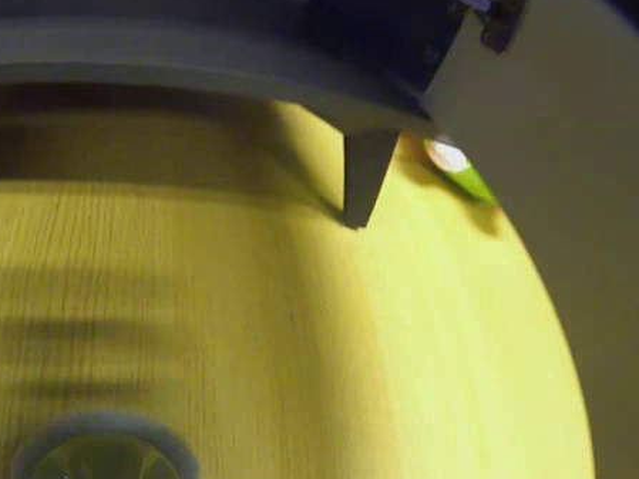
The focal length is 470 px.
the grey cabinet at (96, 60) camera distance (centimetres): 16.7
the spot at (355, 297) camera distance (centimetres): 27.0
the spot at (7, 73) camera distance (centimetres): 15.1
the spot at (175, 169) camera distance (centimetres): 28.8
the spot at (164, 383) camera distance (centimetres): 18.5
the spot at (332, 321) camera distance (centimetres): 25.0
